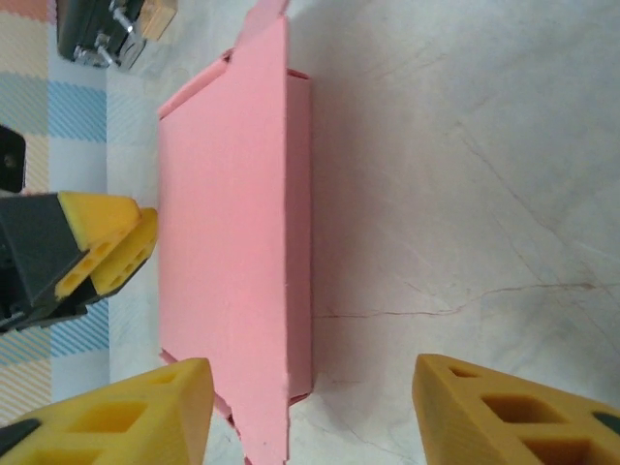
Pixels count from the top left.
Give the depth of the point at x=188, y=84 relative to the camera. Report lengths in cm. Tell me briefly.
Answer: The distance between the lens and the point at x=188, y=84 is 18.7 centimetres.
Give the depth of the point at x=507, y=318 relative to the camera. Report lengths in cm. Tell me briefly.
Answer: The distance between the lens and the point at x=507, y=318 is 10.7 centimetres.
Give the depth of the point at x=323, y=446 relative to the camera. Report lengths in cm. Tell me briefly.
Answer: The distance between the lens and the point at x=323, y=446 is 17.3 centimetres.
Give the depth of the point at x=120, y=159 relative to the camera. Report lengths in cm. Tell me briefly.
Answer: The distance between the lens and the point at x=120, y=159 is 50.6 centimetres.
Give the depth of the point at x=34, y=140 relative to the camera. Report lengths in cm. Tell me briefly.
Answer: The distance between the lens and the point at x=34, y=140 is 57.4 centimetres.
